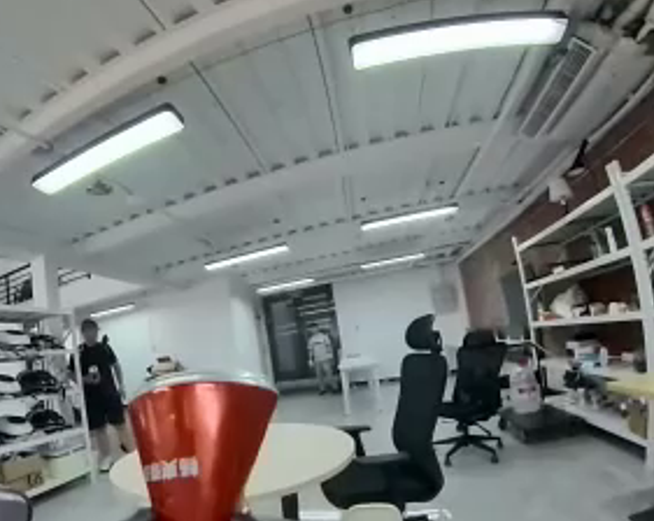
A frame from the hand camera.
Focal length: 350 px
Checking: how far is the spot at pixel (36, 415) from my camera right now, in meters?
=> 2.13
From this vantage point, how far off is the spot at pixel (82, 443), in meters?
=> 2.46
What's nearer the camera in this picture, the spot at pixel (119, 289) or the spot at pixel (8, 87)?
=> spot at pixel (8, 87)
